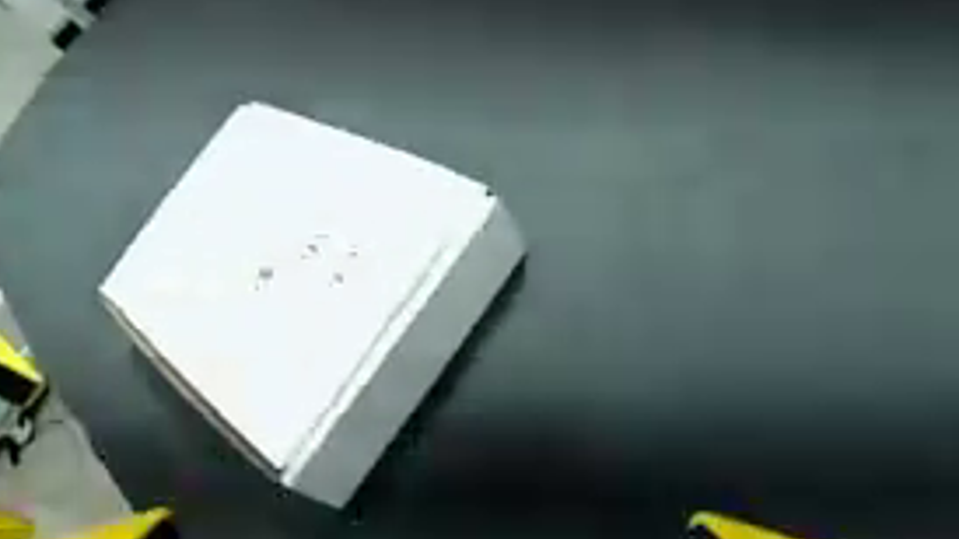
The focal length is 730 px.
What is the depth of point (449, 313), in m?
0.301
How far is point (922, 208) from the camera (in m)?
0.241
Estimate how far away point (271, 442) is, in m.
0.283
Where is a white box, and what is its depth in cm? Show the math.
Location: (313, 274)
Endpoints: (210, 414), (401, 150)
Size in the image = √((401 - 210)² + (414 - 150)²) = 326 px
Physical size ≈ 14.7 cm
Depth = focal length × physical size / size in the image = 730 × 14.7 / 326 = 32.9 cm
